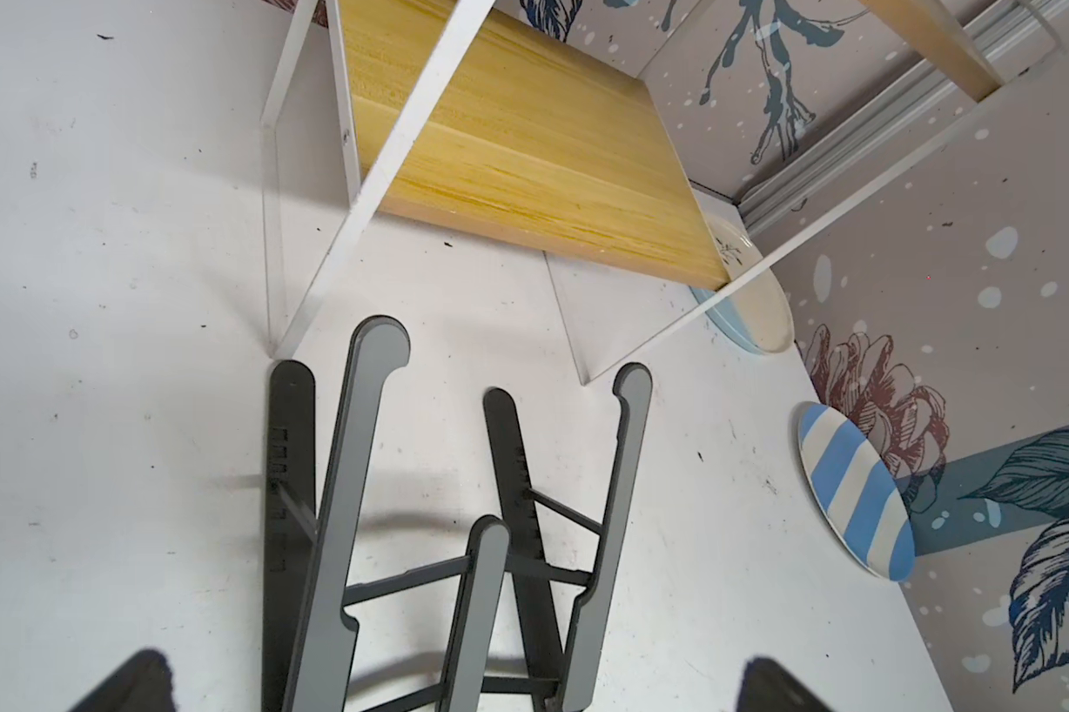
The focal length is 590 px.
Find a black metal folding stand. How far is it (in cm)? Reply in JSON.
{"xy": [311, 633], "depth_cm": 26.6}
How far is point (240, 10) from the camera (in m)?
0.529
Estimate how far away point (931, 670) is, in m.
0.631
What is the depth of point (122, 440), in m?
0.322
